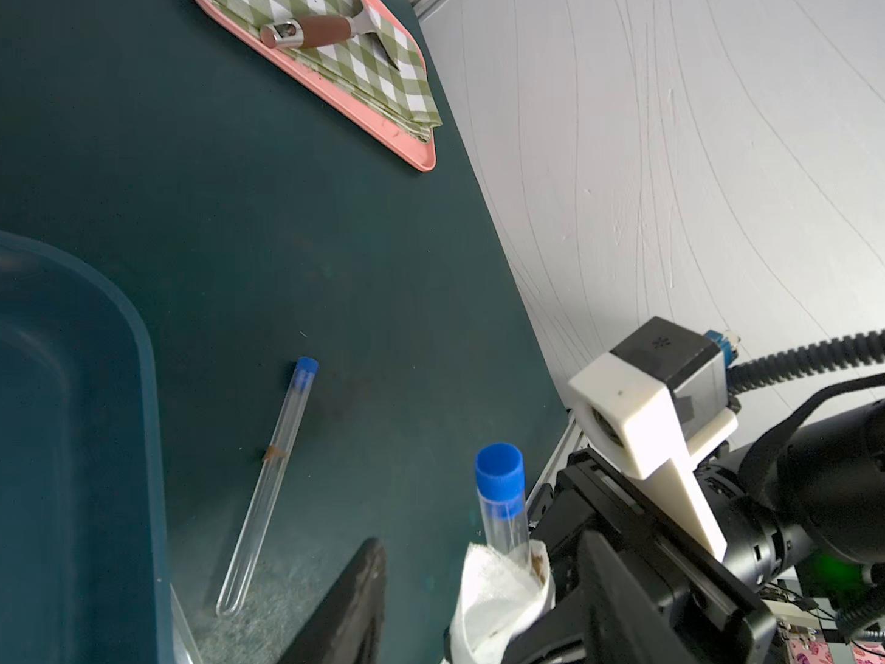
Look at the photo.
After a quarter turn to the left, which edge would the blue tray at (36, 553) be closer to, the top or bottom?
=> bottom
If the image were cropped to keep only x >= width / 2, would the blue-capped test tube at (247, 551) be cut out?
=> yes
